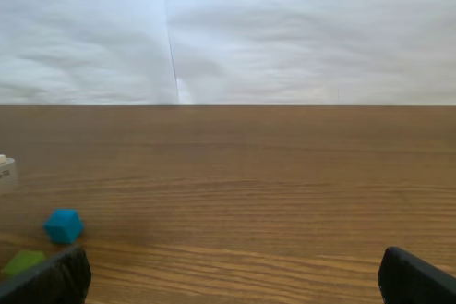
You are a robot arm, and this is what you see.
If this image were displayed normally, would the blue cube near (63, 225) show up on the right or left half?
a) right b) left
b
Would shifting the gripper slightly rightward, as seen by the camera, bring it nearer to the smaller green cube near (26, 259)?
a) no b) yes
a
